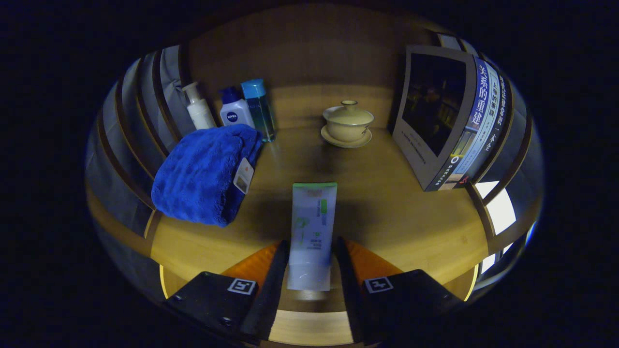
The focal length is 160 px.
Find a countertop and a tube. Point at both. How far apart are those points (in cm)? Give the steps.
Countertop: pixel (387, 203), depth ≈ 18.9 cm
Tube: pixel (311, 232), depth ≈ 14.6 cm
Gap in the image plane ≈ 10.0 cm
Depth gap = 18.9 − 14.6 = 4.3 cm
Distance = √(gap in the image plane² + depth gap²) = √(10.0² + 4.3²) = 10.9 cm
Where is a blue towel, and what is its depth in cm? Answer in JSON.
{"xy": [203, 174], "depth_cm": 16.7}
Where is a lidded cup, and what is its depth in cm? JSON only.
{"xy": [346, 123], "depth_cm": 21.6}
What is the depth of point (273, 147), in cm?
28.5
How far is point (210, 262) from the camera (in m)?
0.140
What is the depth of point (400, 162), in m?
0.240
